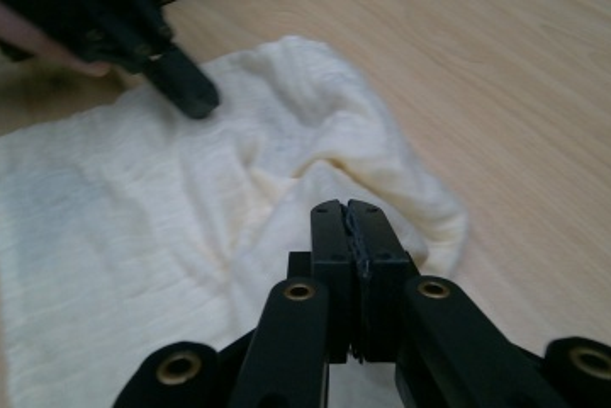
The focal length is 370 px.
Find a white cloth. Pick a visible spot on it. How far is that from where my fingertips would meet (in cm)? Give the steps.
Where the fingertips would meet: at (340, 225), depth ~ 11.2 cm
White cloth: at (148, 203), depth ~ 19.8 cm
Forward = object depth - fingertip depth = 19.8 - 11.2 = 8.6 cm
Right of the fingertips ~ -9.6 cm
Down from the fingertips ~ -0.7 cm
Total distance = sqrt(forward**2 + right**2 + down**2) = sqrt(8.6**2 + (-9.6)**2 + (-0.7)**2) = 12.9 cm
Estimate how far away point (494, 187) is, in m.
0.187
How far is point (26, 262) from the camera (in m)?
0.183
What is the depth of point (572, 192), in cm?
18.2
